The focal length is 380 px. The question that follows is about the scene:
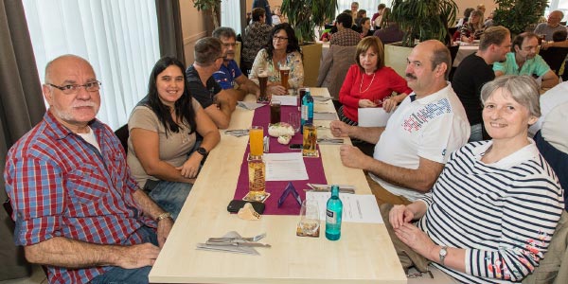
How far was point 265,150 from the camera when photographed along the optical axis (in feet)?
7.02

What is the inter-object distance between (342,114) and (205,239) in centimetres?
247

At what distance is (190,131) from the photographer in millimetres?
2354

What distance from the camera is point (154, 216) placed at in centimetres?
189

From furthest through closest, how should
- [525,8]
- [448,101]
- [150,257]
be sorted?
[525,8] → [448,101] → [150,257]

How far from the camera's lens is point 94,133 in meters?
1.73

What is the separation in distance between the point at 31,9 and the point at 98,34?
29.4 inches

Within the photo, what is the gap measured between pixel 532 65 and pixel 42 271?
4.66m

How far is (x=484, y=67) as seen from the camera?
323cm

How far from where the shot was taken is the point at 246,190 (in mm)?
1706

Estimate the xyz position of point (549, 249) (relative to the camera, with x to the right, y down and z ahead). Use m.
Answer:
(0.90, 0.37, 1.31)

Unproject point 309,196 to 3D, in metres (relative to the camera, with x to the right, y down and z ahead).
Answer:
(0.11, 0.23, 1.63)

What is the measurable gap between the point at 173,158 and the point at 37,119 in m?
0.74

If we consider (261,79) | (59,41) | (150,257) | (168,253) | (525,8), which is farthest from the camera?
(525,8)

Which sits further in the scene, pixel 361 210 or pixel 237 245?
pixel 361 210

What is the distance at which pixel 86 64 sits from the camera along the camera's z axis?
163 cm

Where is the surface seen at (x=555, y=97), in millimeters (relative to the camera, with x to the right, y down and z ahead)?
(1595, -259, 2258)

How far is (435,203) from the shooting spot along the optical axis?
1669mm

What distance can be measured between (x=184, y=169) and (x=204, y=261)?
103 cm

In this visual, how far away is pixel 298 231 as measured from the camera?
4.60 ft

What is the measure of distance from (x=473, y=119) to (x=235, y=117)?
2117 millimetres

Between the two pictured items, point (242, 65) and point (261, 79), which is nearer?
point (261, 79)

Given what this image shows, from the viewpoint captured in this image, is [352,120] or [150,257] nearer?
[150,257]
